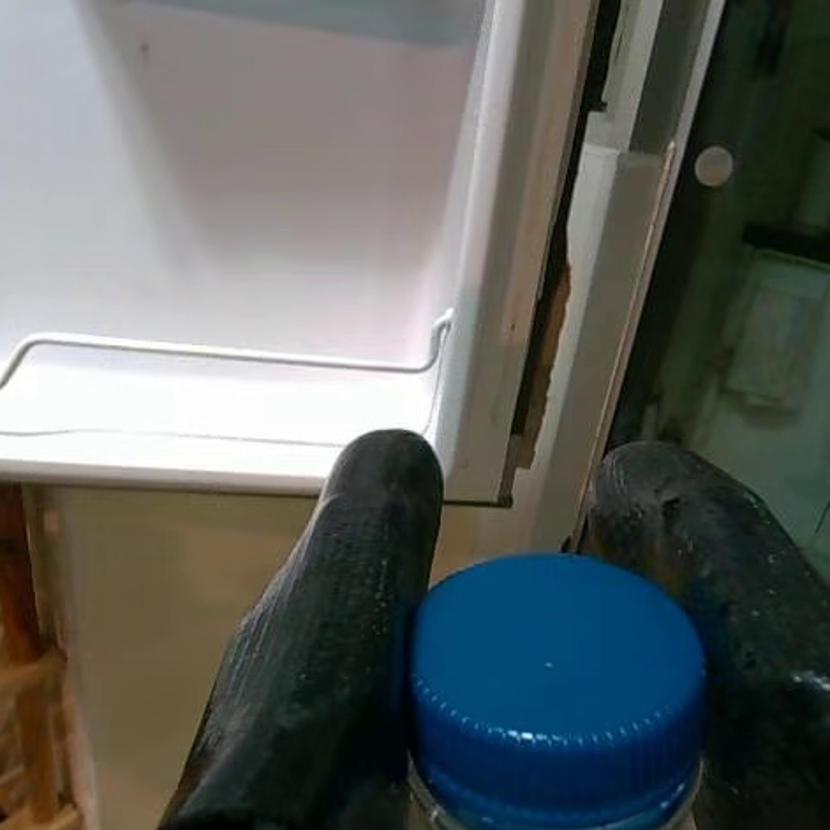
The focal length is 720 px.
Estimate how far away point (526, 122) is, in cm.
26.3
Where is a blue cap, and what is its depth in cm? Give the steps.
Location: (559, 668)
Endpoints: (415, 699), (702, 699)
Apparent span = 702 - 415 = 287 px
True span ≈ 2.5 cm
Distance from the camera = focal length * true span / apparent span = 720 * 2.5 / 287 = 6.3 cm
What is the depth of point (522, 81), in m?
0.257
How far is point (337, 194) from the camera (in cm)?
30.3
